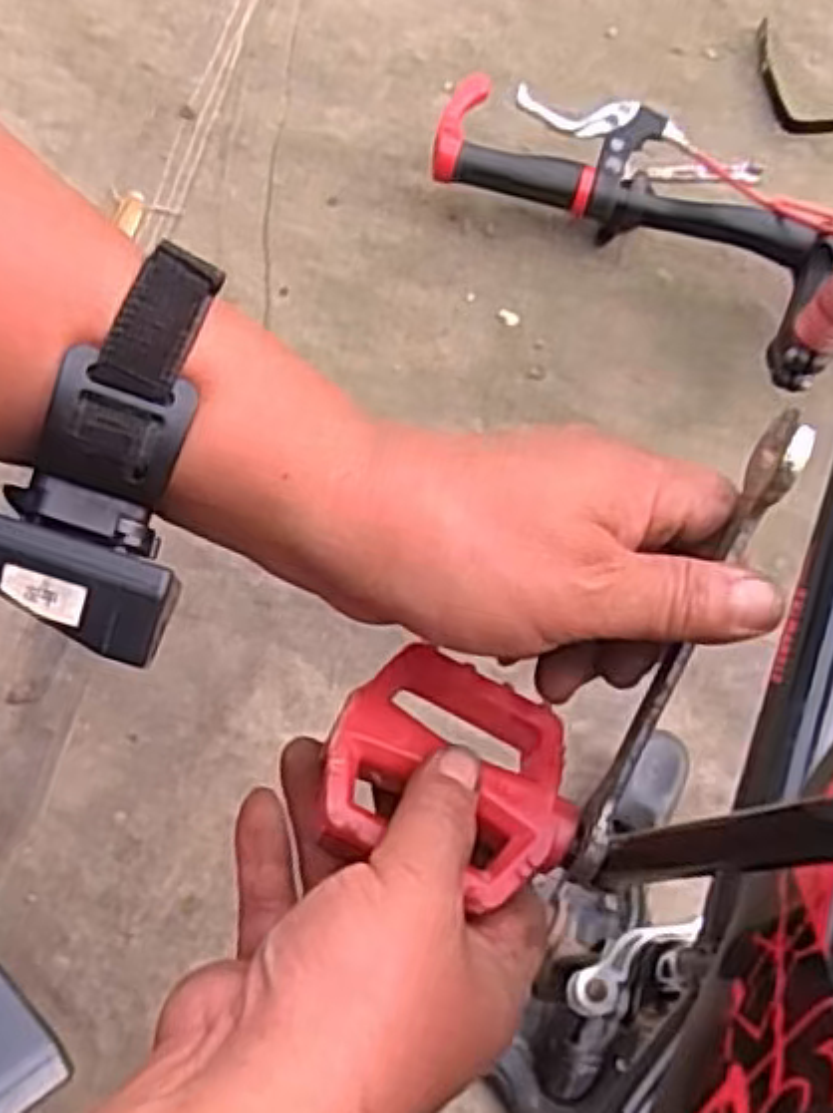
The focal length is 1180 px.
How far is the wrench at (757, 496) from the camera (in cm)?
34.8
